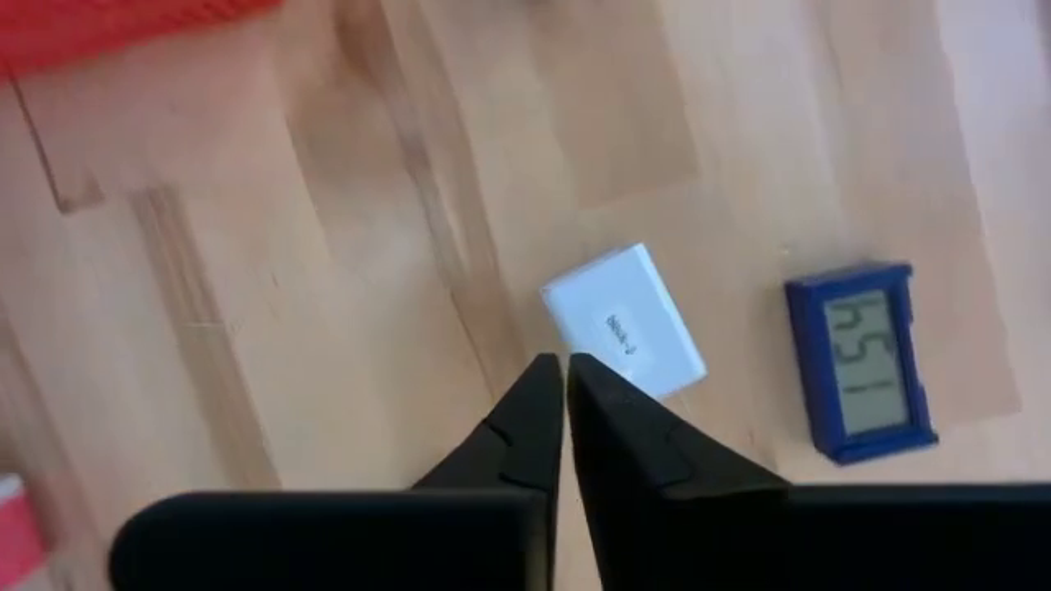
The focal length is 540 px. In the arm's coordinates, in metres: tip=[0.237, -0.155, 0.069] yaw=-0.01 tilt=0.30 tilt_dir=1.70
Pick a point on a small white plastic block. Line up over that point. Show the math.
Small white plastic block: pixel (626, 320)
Going straight down, the gripper lands at: (563, 337)
Gap right in the picture ~ 0.019 m
Gap up in the picture ~ 0.005 m
Picture right, in the arm's axes = (cos(yaw), sin(yaw)) = (cos(-0.01), sin(-0.01)) = (1.000, -0.010)
Picture up, in the arm's axes = (-sin(yaw), cos(yaw)) = (0.010, 1.000)
Move = gap right * picture right + gap up * picture up = 0.019 * (1.000, -0.010) + 0.005 * (0.010, 1.000) = (0.019, 0.005) m
Goal = tip + move = (0.237, -0.155) + (0.019, 0.005) = (0.256, -0.150) m
Distance to move = sqrt(0.019**2 + 0.005**2) = 0.01965 m
Already lined up (within 0.02 m)? 0.01965 < 0.02, so yes
